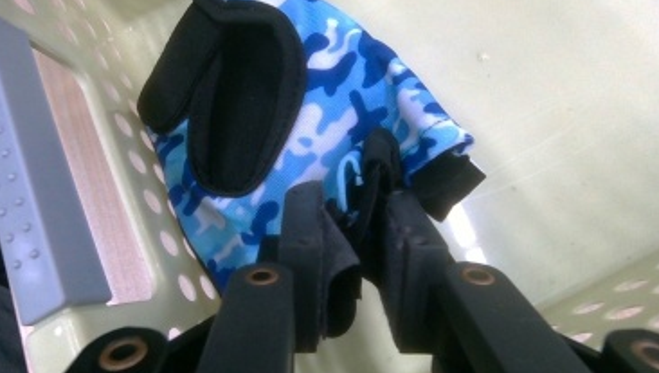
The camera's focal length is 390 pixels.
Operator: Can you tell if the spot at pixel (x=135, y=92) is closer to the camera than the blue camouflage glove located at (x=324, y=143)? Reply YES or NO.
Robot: NO
